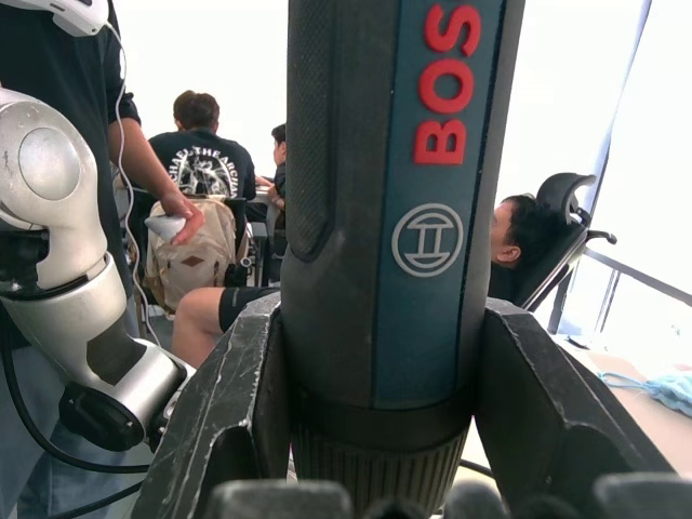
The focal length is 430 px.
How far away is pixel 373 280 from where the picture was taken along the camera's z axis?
65 mm

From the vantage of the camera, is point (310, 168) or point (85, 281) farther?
point (85, 281)

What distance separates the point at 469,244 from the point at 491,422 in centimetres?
3.4

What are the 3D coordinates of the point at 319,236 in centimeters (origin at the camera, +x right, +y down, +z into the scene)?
(-0.5, -0.3, 6.6)

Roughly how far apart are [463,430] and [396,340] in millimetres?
29

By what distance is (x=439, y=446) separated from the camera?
3.07 inches

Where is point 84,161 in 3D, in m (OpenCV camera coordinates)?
(-0.170, -0.060, 0.268)

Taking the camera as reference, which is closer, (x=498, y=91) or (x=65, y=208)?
(x=498, y=91)

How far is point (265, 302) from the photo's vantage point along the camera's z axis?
3.36 inches

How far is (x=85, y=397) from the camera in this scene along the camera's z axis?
303 millimetres

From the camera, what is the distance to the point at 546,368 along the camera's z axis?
0.210 ft

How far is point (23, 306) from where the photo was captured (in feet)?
0.89

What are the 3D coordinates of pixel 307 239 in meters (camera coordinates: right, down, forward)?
(-0.007, -0.003, 0.068)

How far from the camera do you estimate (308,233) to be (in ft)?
0.22

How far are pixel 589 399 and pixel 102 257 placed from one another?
1.042 ft

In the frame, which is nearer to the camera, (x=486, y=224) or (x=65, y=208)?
(x=486, y=224)

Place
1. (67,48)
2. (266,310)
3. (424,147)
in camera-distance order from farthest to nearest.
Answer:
1. (67,48)
2. (266,310)
3. (424,147)

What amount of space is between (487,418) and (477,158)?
0.158 ft

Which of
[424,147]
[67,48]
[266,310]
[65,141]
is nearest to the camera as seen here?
[424,147]

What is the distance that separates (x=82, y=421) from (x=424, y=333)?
0.33 m

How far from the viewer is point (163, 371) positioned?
1.052 feet

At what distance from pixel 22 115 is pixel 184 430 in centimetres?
26.1

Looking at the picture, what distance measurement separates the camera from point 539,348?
0.223 feet
